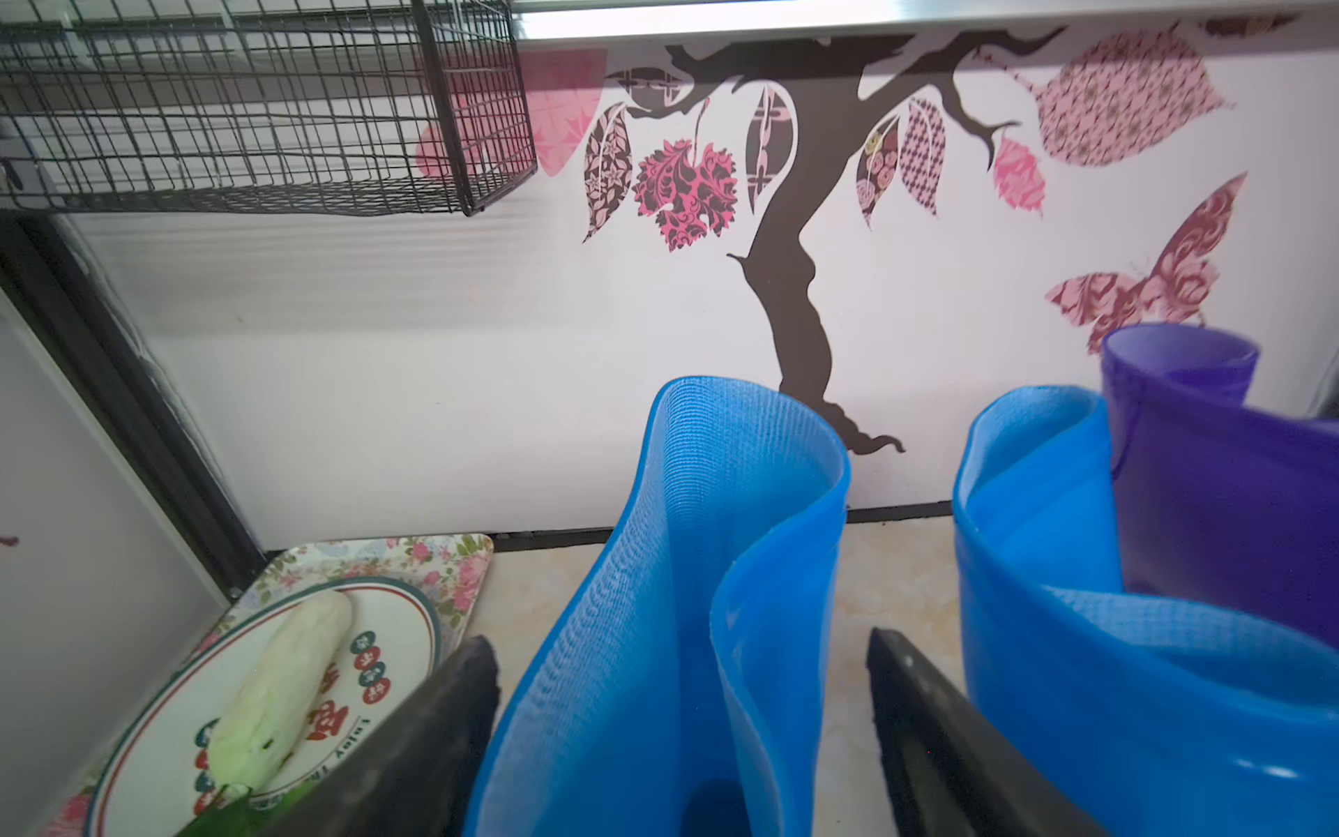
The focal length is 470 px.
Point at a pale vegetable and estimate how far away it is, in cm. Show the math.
Pixel: (258, 730)
Edge pixels: (252, 672), (309, 709)
Span in the image = sqrt((309 - 252)**2 + (709 - 672)**2) = 68 px
Physical span ~ 4.5 cm
Depth = focal length * physical span / span in the image = 470 * 4.5 / 68 = 31.1 cm
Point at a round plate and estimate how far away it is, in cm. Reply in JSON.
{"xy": [155, 789], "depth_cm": 28.9}
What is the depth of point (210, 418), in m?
0.46
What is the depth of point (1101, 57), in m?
0.36
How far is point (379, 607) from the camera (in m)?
0.40
